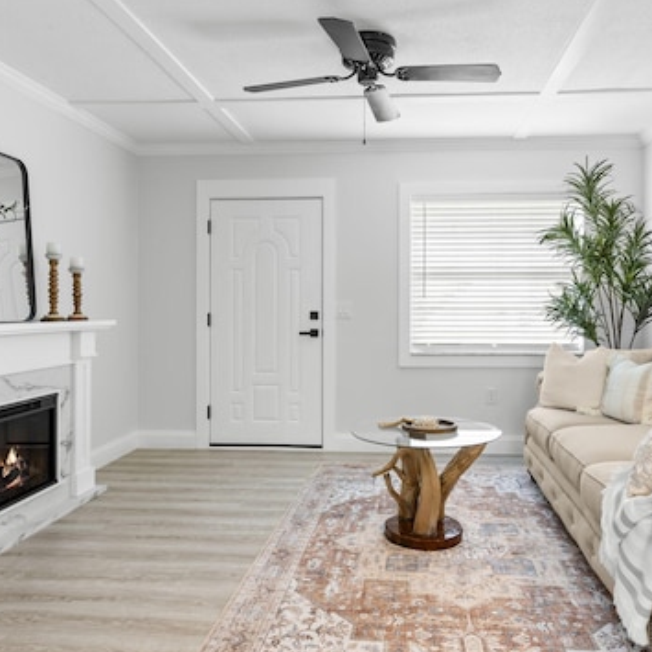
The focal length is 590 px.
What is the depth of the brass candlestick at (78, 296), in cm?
358.0
